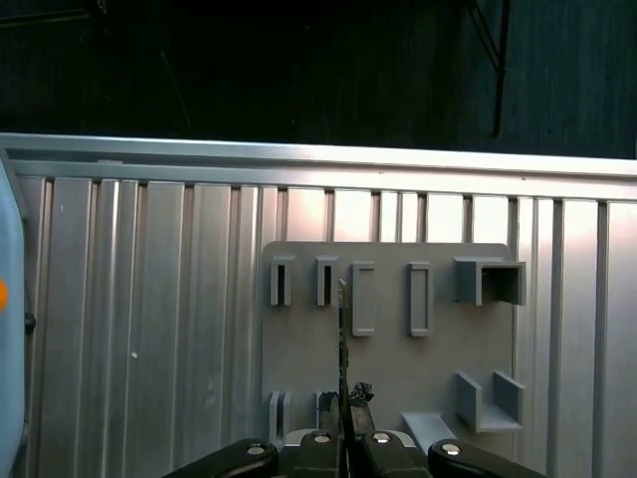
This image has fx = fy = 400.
Camera distance of the surface at (106, 437) (cm)?
32.6 cm or so.
Could you estimate how far the surface at (76, 112) is from the camera (cm)?
Somewhere near 114.8 cm.
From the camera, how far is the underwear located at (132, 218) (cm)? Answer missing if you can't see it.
missing
